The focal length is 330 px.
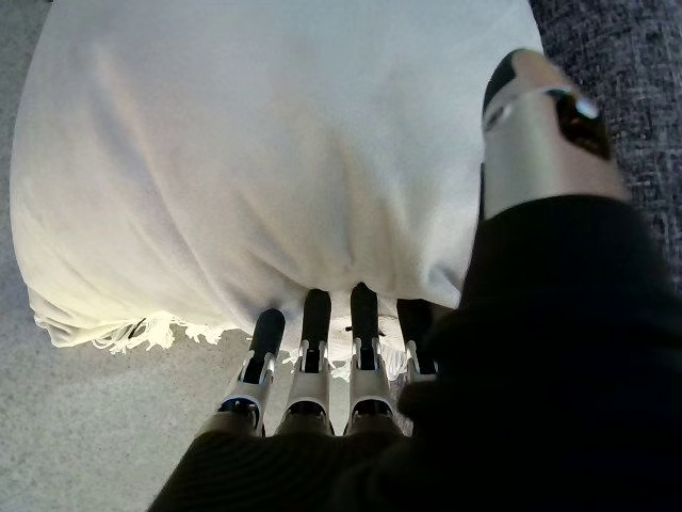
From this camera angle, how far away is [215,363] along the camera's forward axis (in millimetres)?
314

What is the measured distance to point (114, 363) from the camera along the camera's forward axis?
0.269 metres

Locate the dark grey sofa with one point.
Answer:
(618, 64)

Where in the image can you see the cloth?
[266, 159]

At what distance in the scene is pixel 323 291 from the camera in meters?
0.141
